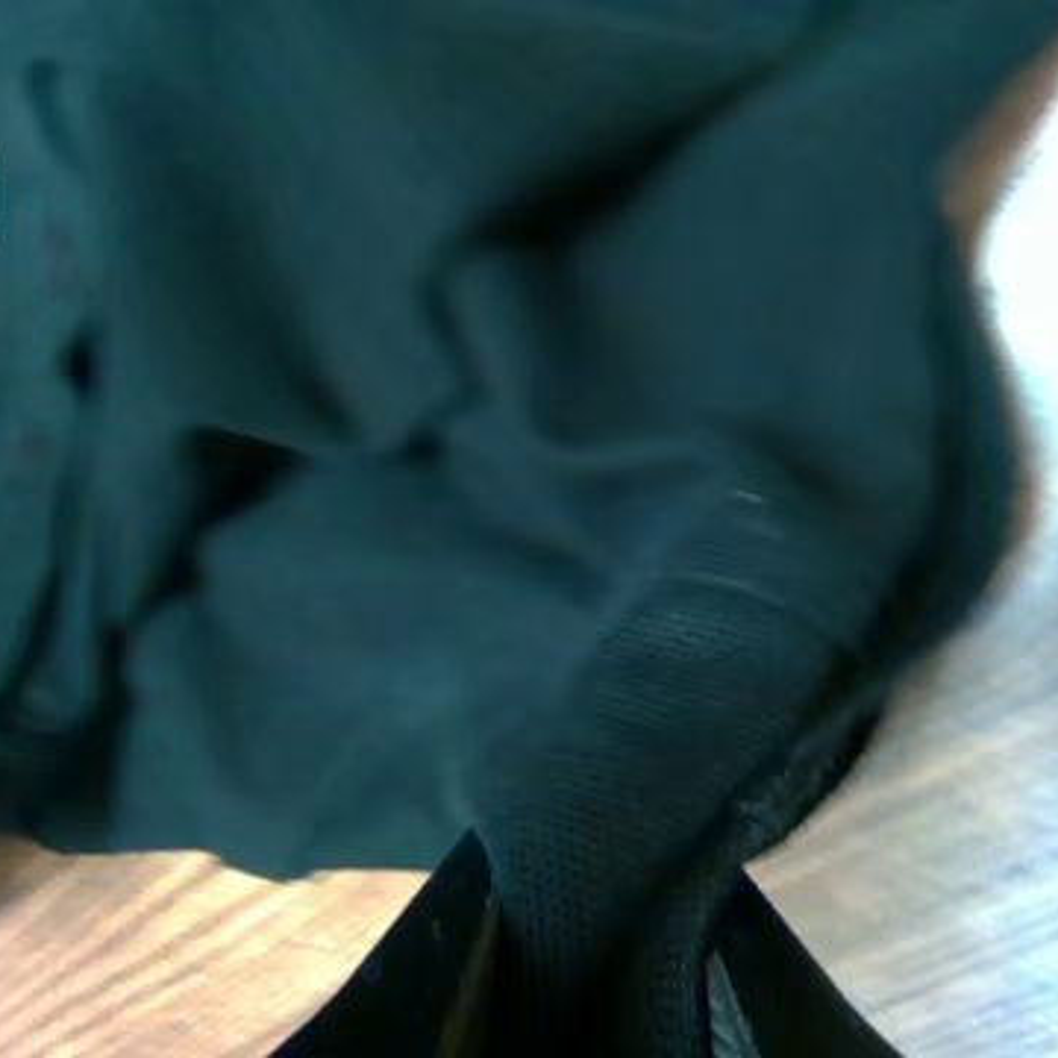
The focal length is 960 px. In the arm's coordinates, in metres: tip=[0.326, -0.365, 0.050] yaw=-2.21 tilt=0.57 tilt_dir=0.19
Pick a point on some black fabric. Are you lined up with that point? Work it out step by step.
Black fabric: at (536, 442)
Going straight down, the gripper lands at: (748, 730)
Gap right in the image ≈ -0.027 m
Gap up in the image ≈ 0.043 m
Image right, in the arm's axes = (cos(yaw), sin(yaw)) = (cos(-2.21), sin(-2.21)) = (-0.597, -0.803)
Image up, in the arm's axes = (-sin(yaw), cos(yaw)) = (0.803, -0.597)
Move = gap right × image right + gap up × image up = -0.027 × (-0.597, -0.803) + 0.043 × (0.803, -0.597) = (0.051, -0.004) m
Goal = tip + move = (0.326, -0.365) + (0.051, -0.004) = (0.377, -0.369) m
Length of the move = √(0.051² + (-0.004)²) = 0.051 m
Lined up (within 0.02 m)? 0.051 ≥ 0.02, so no
